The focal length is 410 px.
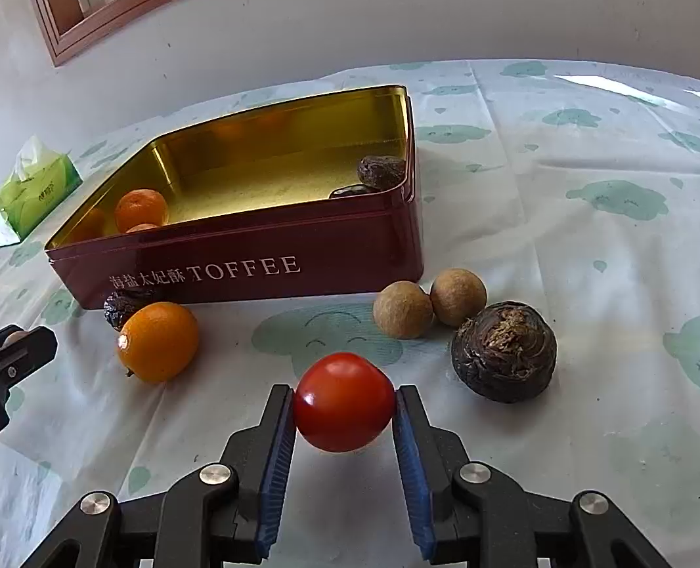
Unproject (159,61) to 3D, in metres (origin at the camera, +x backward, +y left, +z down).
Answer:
(-0.687, 0.395, -0.470)

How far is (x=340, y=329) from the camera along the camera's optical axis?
17.7cm

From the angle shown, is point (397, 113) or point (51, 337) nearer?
point (51, 337)

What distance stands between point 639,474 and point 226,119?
14.30 inches

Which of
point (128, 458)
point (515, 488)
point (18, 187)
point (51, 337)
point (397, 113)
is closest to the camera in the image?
point (515, 488)

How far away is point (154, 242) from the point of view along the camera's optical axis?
0.186m

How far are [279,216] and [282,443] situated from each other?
10.3cm

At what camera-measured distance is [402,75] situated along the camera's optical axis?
0.476 m

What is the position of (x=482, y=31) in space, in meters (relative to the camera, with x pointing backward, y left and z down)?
(-0.541, -0.217, -0.414)

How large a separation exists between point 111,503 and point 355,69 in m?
0.580

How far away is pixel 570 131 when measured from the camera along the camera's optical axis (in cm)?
28.5

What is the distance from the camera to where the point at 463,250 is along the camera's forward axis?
200mm

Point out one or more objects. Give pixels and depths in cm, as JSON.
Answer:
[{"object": "tomato", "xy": [344, 401], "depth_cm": 10.5}, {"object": "desk", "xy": [641, 243], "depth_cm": 17.6}]

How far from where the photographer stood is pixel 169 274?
199 millimetres

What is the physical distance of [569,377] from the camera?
0.133 meters

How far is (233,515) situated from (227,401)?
0.313 feet

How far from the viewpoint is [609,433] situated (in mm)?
113

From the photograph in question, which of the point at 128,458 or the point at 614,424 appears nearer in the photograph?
the point at 614,424
